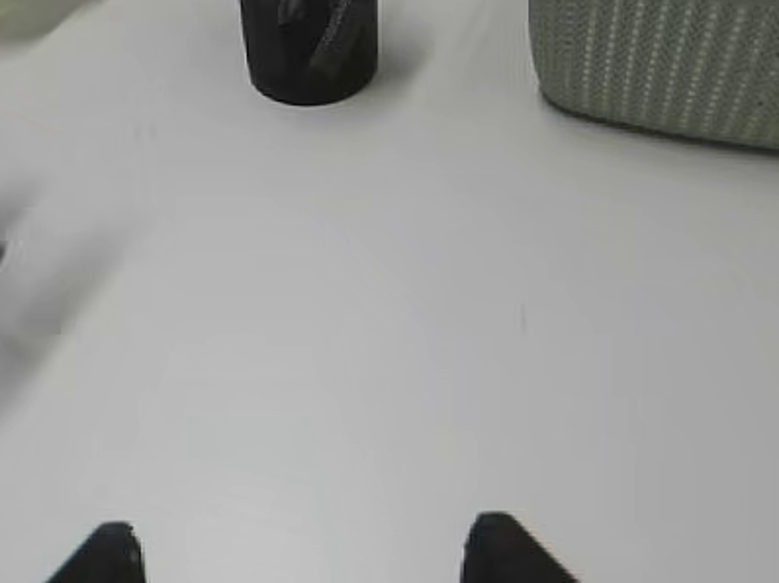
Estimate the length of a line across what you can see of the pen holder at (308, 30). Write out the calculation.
Actual span ≈ 7.1 cm
Edge pixels: (243, 33), (376, 33)
Span in the image = 376 − 243 = 133 px
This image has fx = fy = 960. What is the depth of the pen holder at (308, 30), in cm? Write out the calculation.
Depth = focal length × actual span / span in the image = 960 × 7.1 / 133 = 51.2 cm
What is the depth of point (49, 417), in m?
0.414
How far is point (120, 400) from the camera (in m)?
0.417
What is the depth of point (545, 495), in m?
0.371
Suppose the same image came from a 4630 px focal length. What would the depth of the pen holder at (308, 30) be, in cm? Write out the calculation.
Depth = focal length × actual span / span in the image = 4630 × 7.1 / 133 = 247.2 cm
